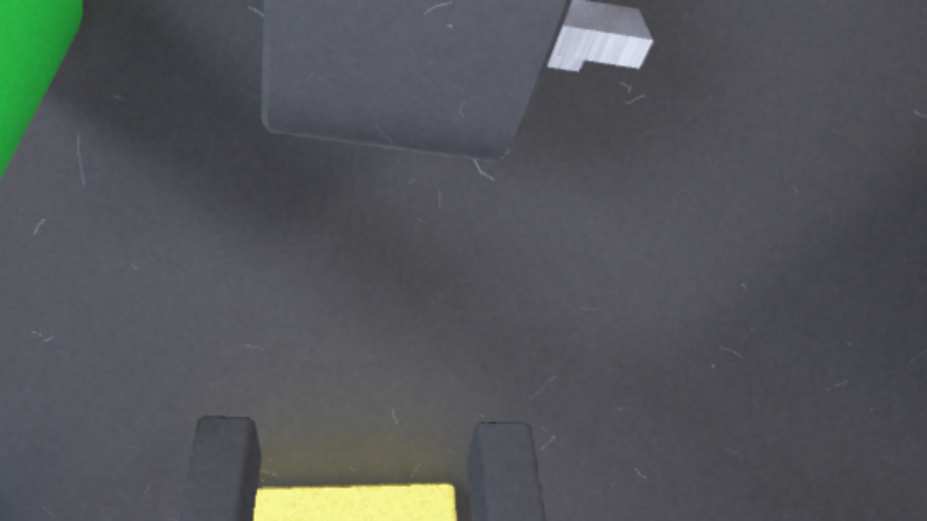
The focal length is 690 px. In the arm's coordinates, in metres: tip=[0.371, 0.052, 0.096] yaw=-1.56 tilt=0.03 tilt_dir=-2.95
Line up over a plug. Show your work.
Plug: at (428, 38)
Where the gripper would land: (368, 185)
Offset right in the picture ≈ 0.007 m
Offset up in the picture ≈ 0.055 m
Picture right, in the arm's axes = (cos(yaw), sin(yaw)) = (cos(-1.56), sin(-1.56)) = (0.011, -1.000)
Picture up, in the arm's axes = (-sin(yaw), cos(yaw)) = (1.000, 0.011)
Move = offset right × picture right + offset up × picture up = 0.007 × (0.011, -1.000) + 0.055 × (1.000, 0.011) = (0.055, -0.006) m
Target = tip + move = (0.371, 0.052) + (0.055, -0.006) = (0.426, 0.046) m
Distance to move = √(0.055² + (-0.006)²) = 0.055 m
Lined up before the move (within 0.02 m)? 0.055 ≥ 0.02, so no
